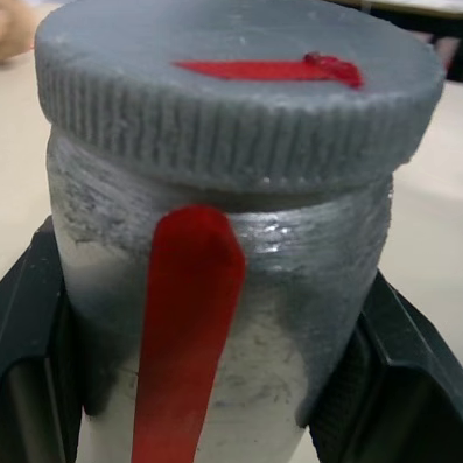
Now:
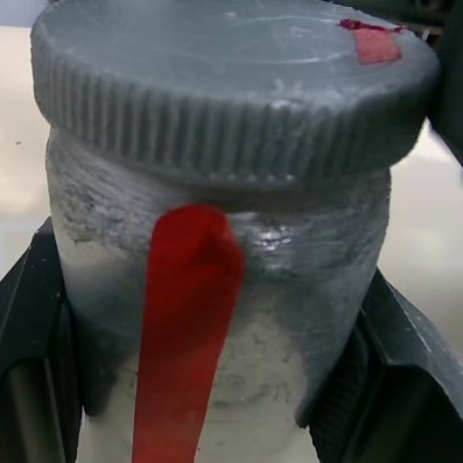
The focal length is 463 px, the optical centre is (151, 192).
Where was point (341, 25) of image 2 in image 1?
moved
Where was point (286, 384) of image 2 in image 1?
on the gripper
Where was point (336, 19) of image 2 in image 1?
moved
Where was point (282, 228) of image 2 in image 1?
moved
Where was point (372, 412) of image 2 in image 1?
on the gripper
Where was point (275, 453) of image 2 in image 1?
on the gripper
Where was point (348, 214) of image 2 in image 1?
on the gripper
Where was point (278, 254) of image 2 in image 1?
moved
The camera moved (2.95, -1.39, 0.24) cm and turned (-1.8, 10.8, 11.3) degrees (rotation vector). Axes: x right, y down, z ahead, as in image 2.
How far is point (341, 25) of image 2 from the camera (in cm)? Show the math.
Same point in image 1: it moved, so can't triangulate
Estimated depth: about 6.6 cm
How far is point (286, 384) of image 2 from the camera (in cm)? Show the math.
Same point in image 1: it moves with the camera, so can't triangulate
Estimated depth: about 6.1 cm
